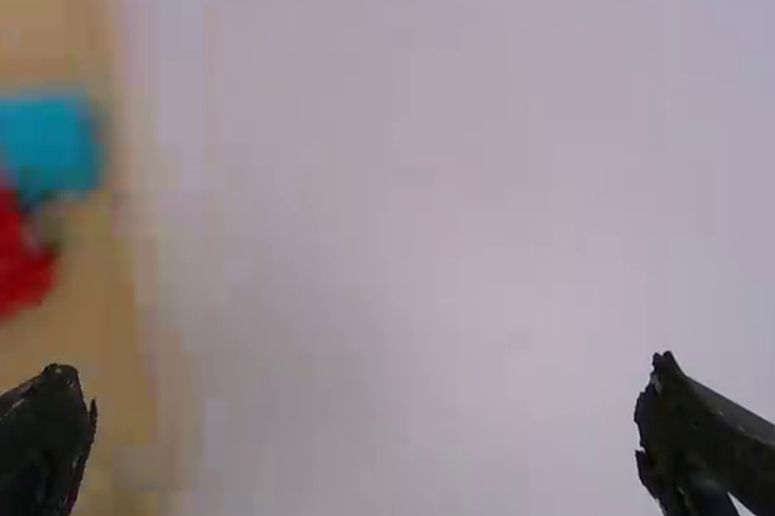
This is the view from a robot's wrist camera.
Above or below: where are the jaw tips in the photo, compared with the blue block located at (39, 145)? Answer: Below.
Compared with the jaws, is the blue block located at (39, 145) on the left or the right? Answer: Left.
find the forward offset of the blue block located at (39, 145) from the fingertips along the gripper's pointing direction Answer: Around 5.0 inches.
